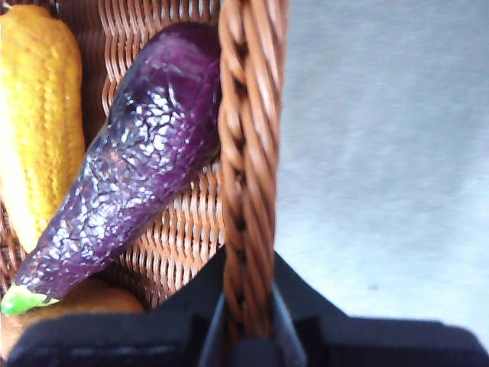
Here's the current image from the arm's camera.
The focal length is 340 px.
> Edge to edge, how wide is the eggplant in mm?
Around 40 mm across.
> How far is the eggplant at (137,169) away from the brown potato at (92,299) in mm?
Close to 108 mm.
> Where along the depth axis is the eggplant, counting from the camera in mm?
It's roughly 139 mm from the lens.
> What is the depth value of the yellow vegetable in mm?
183 mm, roughly.
